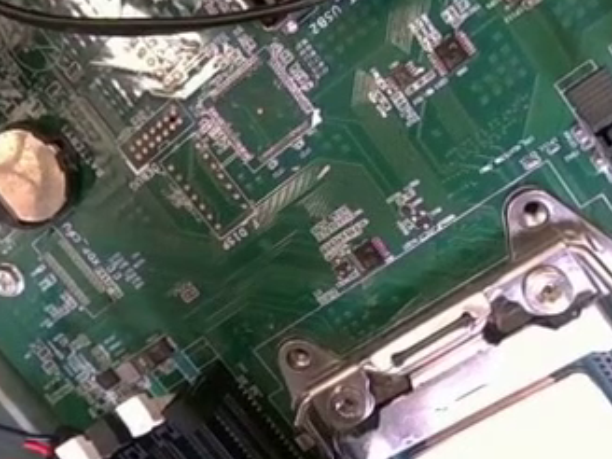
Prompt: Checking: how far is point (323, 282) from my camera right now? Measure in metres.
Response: 0.153 metres.

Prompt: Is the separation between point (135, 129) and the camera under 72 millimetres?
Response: no

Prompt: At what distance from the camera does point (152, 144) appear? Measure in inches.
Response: Estimated at 6.0 inches.

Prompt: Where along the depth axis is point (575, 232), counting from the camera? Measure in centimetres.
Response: About 13.8 centimetres from the camera.

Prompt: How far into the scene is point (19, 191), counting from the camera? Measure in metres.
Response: 0.155 metres.

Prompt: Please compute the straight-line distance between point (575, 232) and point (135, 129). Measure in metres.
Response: My estimate is 0.088 metres.

